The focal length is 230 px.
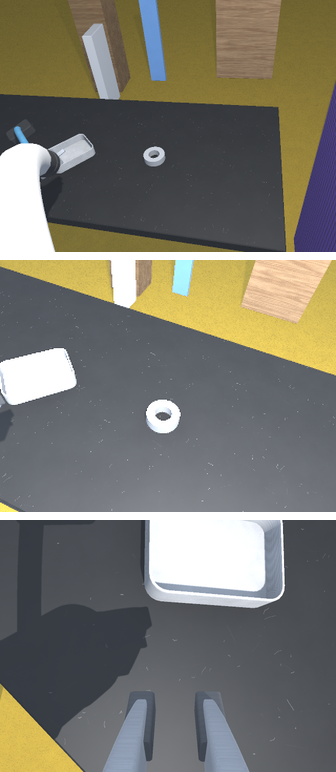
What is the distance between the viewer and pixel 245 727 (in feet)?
0.764

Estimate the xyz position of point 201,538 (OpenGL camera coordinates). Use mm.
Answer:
(33, 106, -233)

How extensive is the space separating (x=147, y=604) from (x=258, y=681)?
5.37 inches

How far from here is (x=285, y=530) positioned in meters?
0.262

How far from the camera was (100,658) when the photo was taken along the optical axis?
204mm

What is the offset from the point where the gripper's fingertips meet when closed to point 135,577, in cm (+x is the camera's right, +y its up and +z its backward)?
(-3.3, 9.0, -10.5)

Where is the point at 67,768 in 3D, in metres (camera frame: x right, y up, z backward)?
(-0.385, -0.470, -0.903)

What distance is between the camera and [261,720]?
0.780 ft

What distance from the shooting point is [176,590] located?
0.729 ft

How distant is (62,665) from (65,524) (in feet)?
0.402

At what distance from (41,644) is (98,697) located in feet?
0.211

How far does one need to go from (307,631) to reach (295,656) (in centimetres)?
3.2

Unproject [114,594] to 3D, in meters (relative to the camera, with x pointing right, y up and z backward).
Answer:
(-0.048, 0.046, -0.211)

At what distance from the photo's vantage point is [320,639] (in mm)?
263

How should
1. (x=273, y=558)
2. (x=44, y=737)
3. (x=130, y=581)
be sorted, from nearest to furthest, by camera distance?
(x=130, y=581)
(x=273, y=558)
(x=44, y=737)

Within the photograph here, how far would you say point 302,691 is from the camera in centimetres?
25.2

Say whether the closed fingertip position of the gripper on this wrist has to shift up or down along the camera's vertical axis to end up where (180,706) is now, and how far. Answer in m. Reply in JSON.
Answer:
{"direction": "down", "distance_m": 0.029}

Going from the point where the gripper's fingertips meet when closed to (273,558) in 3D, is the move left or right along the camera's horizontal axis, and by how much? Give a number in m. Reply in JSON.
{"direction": "right", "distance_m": 0.103}

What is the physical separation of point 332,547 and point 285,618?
11.1 cm

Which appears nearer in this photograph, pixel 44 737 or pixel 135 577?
pixel 135 577

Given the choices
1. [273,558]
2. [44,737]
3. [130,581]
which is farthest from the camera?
[44,737]

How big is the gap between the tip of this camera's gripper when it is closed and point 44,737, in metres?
0.967

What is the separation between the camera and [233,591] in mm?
237

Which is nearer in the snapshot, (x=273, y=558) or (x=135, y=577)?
(x=135, y=577)

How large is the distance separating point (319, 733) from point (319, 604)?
0.142 metres

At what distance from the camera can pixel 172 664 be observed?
21.9 cm
